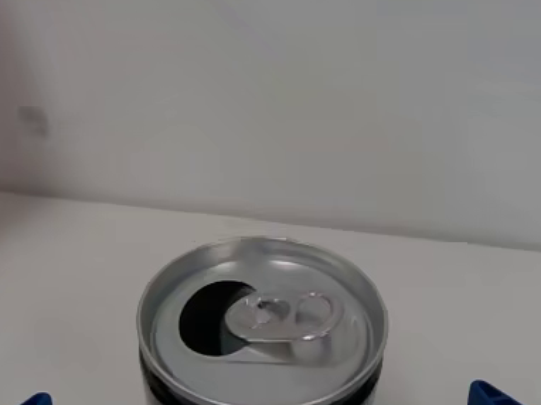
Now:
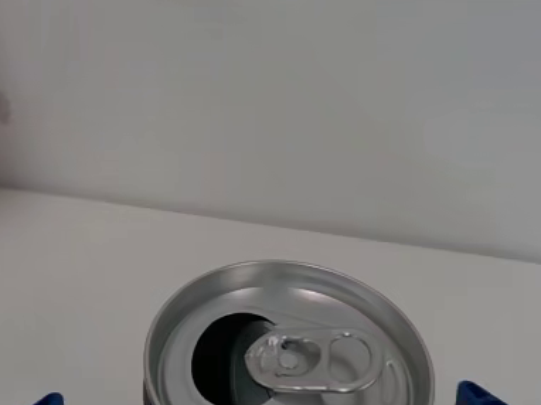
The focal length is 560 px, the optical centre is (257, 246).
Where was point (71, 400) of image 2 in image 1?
[100, 382]
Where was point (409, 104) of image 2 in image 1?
[415, 103]
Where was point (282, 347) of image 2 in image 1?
[258, 307]
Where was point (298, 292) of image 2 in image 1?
[276, 263]
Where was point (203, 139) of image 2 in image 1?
[222, 145]
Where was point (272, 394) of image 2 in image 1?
[247, 343]
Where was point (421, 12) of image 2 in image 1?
[420, 15]
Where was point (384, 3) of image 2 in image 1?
[384, 9]
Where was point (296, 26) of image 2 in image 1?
[303, 35]
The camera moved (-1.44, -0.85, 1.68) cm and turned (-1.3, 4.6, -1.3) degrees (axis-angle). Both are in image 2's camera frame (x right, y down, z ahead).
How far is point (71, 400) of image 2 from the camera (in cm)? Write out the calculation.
In image 1: (100, 382)
Lens distortion: small
Without the rotation = (100, 382) rotated by (1.3, -4.6, 1.3) degrees = (48, 368)
Disparity in y = 368 - 400 = -32 px
Pixels from centre = 368 - 246 = 122 px
Depth = (focal length * move down - pixels from centre * move ahead) / disparity = (560 * (-0.85) - 122 * 1.68) / (-32) = (-476 - 204.96) / (-32) = -680.96 / (-32) = 21.3 cm
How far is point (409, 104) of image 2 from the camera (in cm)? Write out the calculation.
In image 1: (415, 103)
Lens distortion: small
Without the rotation = (415, 103) rotated by (1.3, -4.6, 1.3) degrees = (371, 95)
Disparity in x = 371 - 409 = -38 px
Pixels from centre = 371 - 257 = 114 px
Depth = (focal length * move right - pixels from centre * move ahead) / disparity = (560 * (-1.44) - 114 * 1.68) / (-38) = (-806.4 - 191.52) / (-38) = -997.92 / (-38) = 26.3 cm
